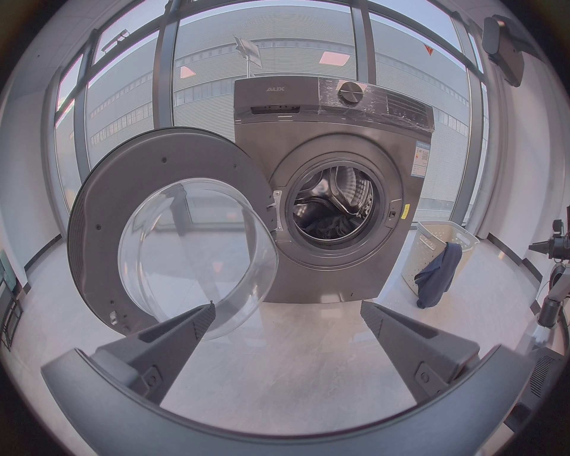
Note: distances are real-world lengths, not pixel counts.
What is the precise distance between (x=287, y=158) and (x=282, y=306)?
2.033 ft

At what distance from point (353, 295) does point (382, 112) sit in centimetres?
70.9

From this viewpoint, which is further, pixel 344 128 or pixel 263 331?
pixel 263 331

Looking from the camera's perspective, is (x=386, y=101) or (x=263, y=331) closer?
(x=386, y=101)

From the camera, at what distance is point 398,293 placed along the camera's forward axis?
0.681m

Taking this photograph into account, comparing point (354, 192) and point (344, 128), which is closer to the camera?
point (344, 128)

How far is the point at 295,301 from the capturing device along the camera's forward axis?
0.659 m

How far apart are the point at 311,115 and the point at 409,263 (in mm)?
893

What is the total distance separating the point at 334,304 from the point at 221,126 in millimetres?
1364

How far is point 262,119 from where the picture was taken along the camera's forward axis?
33.3 cm

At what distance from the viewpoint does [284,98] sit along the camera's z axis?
11.79 inches

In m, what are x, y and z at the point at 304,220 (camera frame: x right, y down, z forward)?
(0.102, -0.035, 0.790)

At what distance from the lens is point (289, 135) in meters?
0.353

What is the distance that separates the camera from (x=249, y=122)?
0.337m

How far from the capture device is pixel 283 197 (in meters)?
0.442

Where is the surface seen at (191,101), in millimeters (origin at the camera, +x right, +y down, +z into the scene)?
(-726, -972, 863)

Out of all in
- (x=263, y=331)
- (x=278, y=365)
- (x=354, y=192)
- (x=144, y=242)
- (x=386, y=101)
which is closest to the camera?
(x=144, y=242)

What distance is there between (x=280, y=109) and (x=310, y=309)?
758 millimetres

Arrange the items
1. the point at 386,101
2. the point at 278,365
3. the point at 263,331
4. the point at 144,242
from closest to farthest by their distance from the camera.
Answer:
the point at 144,242 < the point at 386,101 < the point at 278,365 < the point at 263,331

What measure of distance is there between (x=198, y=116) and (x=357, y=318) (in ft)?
5.374

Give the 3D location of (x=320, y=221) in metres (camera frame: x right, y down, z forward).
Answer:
(0.160, -0.028, 0.692)

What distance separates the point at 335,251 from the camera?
0.527 metres

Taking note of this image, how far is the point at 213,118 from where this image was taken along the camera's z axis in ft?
3.105
